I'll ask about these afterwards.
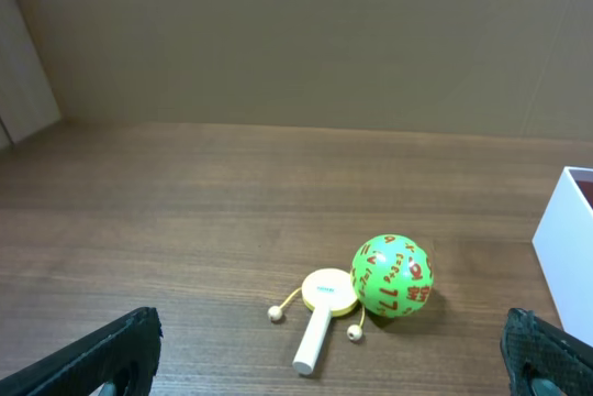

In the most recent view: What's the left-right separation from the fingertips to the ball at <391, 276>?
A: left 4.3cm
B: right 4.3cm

B

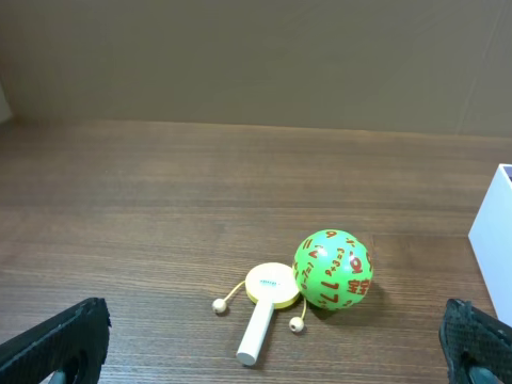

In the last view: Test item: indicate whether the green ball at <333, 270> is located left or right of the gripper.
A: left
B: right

B

